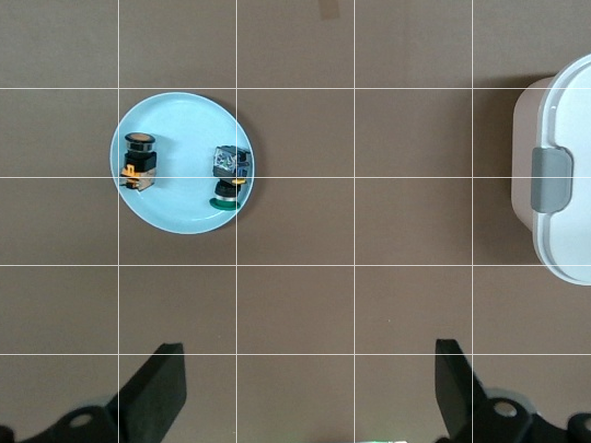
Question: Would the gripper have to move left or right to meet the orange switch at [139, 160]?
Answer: Measured against the claw, the orange switch at [139, 160] lies left.

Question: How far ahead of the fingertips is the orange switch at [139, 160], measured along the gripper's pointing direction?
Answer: The remaining forward travel before the fingers are even with the orange switch at [139, 160] is 365 mm.

